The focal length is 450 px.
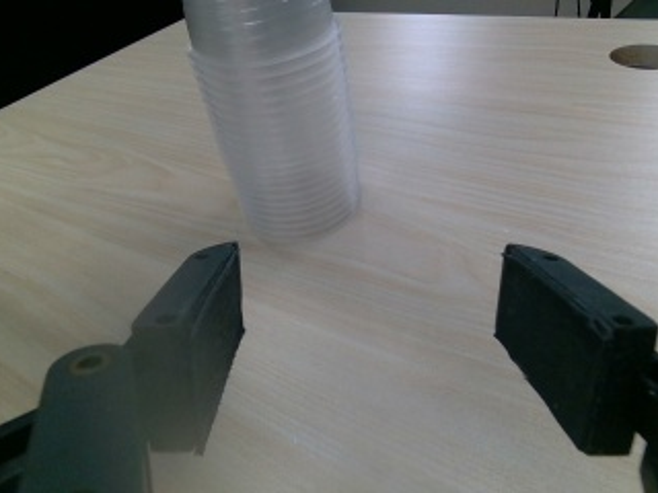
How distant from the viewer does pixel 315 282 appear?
0.716 ft

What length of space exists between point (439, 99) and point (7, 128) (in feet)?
1.286

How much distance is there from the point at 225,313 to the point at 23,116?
0.465 metres

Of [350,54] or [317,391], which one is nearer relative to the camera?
[317,391]

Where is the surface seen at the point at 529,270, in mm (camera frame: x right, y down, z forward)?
(40, 5, 88)

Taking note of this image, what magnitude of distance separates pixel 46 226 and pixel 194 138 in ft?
0.398

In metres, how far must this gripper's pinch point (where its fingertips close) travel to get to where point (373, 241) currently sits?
0.122

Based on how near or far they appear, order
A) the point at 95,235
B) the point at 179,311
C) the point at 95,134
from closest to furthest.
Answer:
the point at 179,311
the point at 95,235
the point at 95,134

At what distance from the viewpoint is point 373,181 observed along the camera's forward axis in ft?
0.893

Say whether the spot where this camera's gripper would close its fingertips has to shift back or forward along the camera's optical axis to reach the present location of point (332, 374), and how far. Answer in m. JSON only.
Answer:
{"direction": "forward", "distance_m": 0.068}

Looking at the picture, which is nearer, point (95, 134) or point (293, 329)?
point (293, 329)

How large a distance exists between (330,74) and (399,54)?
24.0 cm

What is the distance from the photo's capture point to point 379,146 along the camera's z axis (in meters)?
0.301

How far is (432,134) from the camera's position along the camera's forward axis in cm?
30.3

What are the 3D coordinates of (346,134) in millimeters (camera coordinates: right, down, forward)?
(9, -58, 232)

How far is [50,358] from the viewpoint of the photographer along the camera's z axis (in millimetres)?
207

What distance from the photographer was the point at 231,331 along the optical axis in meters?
0.091

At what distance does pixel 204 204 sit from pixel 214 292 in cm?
21.0

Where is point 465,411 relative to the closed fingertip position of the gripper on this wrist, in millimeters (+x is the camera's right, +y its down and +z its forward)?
(40, 54, 49)

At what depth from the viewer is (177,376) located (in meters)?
0.069

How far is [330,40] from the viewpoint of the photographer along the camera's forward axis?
197mm

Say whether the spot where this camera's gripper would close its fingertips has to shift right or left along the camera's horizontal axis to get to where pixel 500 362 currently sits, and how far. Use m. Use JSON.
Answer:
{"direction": "right", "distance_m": 0.058}

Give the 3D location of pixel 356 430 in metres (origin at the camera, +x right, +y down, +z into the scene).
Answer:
(0.010, 0.067, 0.162)

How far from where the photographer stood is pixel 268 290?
219 mm

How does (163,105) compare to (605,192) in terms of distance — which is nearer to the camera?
(605,192)

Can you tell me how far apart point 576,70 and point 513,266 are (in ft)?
1.054

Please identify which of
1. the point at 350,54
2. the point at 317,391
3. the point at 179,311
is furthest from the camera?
the point at 350,54
